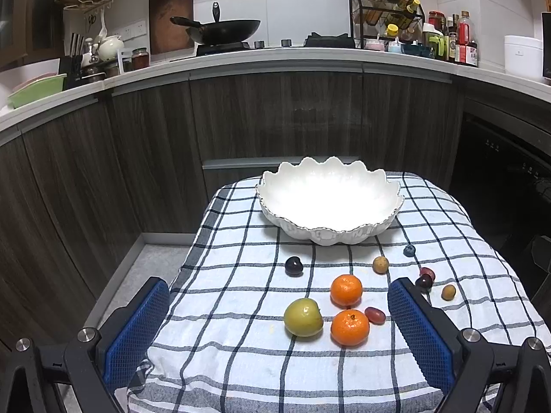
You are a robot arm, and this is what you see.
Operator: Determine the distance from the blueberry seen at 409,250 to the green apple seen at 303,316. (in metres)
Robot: It comes to 0.235m.
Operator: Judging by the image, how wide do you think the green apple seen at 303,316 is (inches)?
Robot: Close to 1.7in.
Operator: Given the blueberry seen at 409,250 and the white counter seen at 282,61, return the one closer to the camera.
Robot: The blueberry is closest.
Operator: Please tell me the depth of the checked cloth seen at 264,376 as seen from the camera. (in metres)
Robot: 0.251m, roughly.
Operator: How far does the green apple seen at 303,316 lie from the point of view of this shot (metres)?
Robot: 0.282m, roughly.
